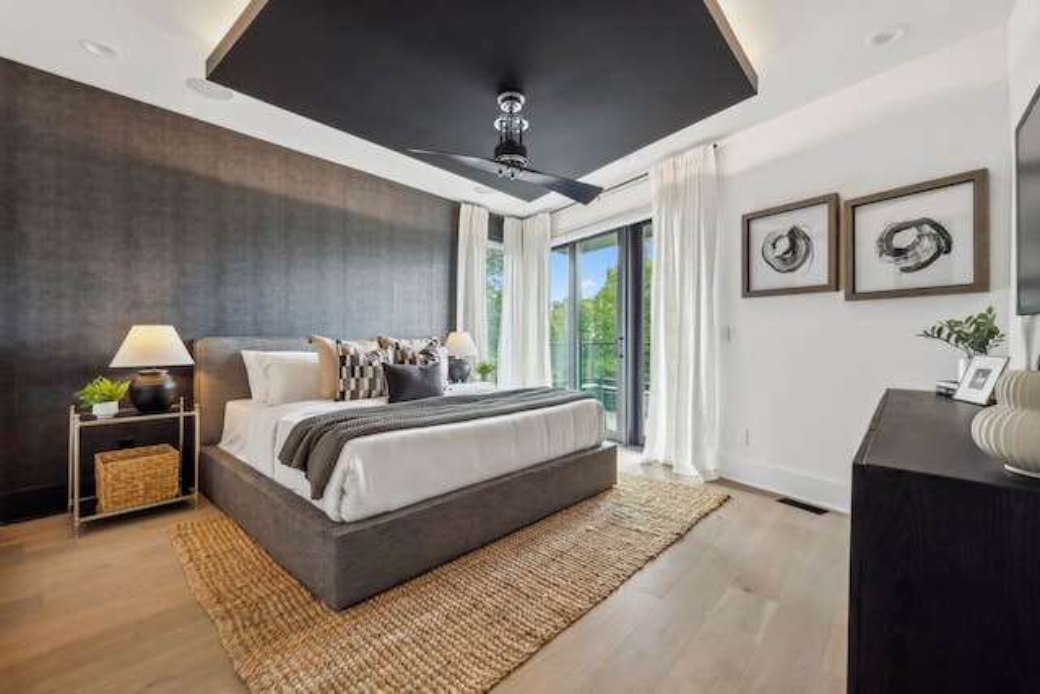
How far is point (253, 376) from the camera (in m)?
3.01
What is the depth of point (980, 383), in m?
1.72
